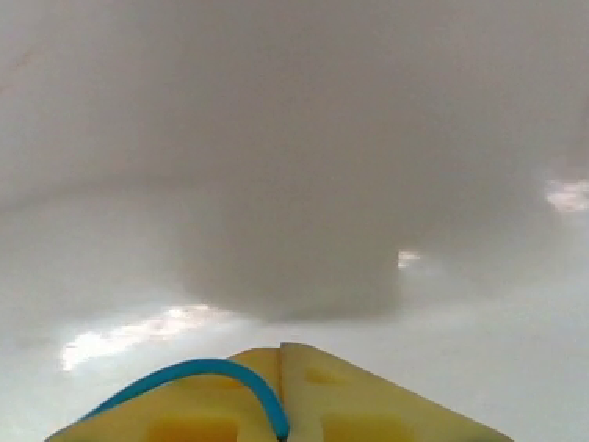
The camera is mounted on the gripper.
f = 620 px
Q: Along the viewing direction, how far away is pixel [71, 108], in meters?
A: 0.09
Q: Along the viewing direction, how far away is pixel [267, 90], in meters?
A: 0.09
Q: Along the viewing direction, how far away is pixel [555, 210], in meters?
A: 0.09
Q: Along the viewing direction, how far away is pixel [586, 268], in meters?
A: 0.10
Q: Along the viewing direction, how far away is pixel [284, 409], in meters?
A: 0.07
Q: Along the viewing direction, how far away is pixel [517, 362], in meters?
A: 0.11
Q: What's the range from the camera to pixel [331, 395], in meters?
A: 0.08
